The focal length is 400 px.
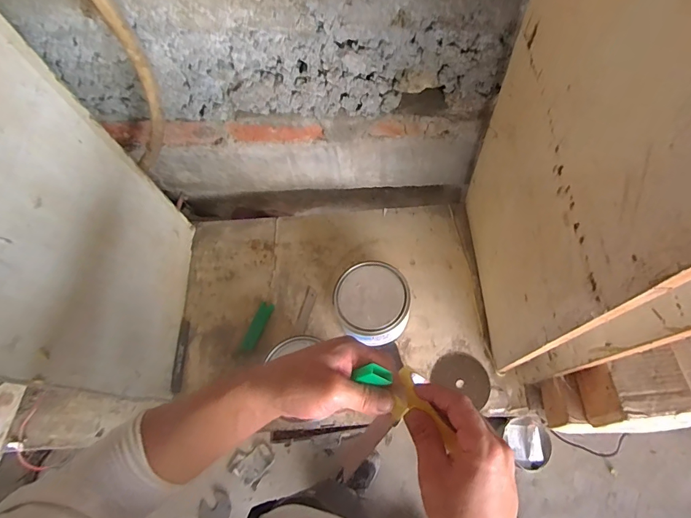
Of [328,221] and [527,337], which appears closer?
[527,337]

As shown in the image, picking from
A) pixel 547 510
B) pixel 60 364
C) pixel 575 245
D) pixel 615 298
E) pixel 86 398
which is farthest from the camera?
pixel 547 510

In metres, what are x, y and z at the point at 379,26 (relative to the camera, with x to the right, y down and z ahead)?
(0.047, -0.310, 0.527)

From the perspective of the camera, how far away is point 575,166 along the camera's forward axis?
35.8 cm

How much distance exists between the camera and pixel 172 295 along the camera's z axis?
0.752 meters

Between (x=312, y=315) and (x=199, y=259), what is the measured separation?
268 mm

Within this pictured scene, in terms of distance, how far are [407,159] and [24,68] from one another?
565 mm

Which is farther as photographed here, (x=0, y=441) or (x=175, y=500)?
(x=175, y=500)

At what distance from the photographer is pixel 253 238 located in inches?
33.75

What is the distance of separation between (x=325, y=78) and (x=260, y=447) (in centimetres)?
114.8

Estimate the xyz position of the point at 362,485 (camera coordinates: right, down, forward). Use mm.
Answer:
(54, 659, 1161)

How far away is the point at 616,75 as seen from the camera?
288 mm

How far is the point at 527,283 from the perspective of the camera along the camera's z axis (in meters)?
0.504

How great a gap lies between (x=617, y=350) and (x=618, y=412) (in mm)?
112

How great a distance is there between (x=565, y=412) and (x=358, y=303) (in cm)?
35.9

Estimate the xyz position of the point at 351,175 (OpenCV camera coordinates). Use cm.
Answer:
(1.6, -17.2, 82.4)

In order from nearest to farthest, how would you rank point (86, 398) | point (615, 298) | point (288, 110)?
point (615, 298) < point (288, 110) < point (86, 398)

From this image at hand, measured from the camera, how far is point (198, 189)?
2.927ft

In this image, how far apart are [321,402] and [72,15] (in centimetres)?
58.3

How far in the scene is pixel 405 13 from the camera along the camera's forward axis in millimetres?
506

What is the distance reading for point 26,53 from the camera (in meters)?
0.482

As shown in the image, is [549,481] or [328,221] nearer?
[328,221]

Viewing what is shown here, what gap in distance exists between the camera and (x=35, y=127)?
19.59 inches
